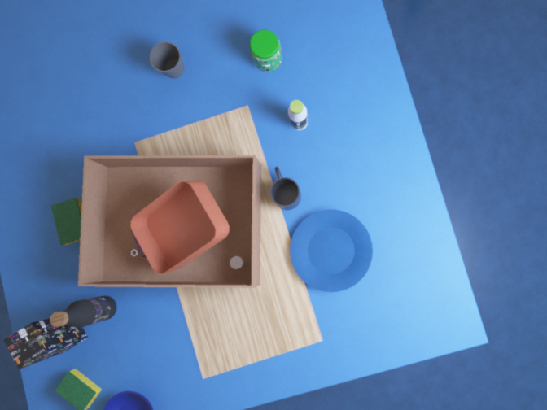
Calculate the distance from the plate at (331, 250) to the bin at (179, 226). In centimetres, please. ~37 cm
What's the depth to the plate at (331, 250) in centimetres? ~124 cm
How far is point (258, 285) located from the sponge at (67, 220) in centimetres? ~50 cm
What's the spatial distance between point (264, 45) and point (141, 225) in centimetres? ~52 cm
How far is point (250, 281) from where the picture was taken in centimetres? ~125 cm
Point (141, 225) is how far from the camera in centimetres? ~124 cm
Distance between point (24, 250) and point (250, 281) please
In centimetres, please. ~58 cm
